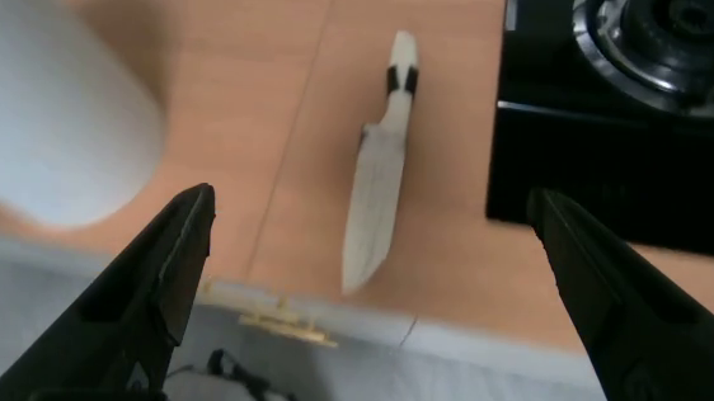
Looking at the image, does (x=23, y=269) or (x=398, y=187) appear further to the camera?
(x=23, y=269)

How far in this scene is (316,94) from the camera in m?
0.46

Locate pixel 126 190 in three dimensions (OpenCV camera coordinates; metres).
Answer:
(-0.217, -0.009, 0.380)

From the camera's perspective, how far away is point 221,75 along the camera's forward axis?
1.546 ft

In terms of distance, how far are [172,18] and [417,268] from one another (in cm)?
43.1

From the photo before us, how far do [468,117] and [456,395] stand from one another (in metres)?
0.84

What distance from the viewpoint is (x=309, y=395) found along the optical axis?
1063mm

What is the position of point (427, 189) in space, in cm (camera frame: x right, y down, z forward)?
(6.7, -1.0, 40.1)

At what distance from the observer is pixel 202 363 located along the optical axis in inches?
44.05

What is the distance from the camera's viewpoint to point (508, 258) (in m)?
0.37

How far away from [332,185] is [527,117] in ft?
0.70

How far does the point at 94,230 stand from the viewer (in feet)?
1.28

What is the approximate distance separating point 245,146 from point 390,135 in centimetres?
15.0

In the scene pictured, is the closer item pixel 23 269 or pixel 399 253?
pixel 399 253

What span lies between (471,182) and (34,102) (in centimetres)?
35.7

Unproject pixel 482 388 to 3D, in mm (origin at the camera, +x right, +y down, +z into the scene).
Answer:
(311, 471, 1031)

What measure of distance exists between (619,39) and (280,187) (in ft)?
1.31

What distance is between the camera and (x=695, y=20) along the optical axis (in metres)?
0.45

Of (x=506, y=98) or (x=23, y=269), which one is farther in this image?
(x=23, y=269)

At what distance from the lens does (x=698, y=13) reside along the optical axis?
0.45m

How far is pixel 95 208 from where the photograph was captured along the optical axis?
1.207ft
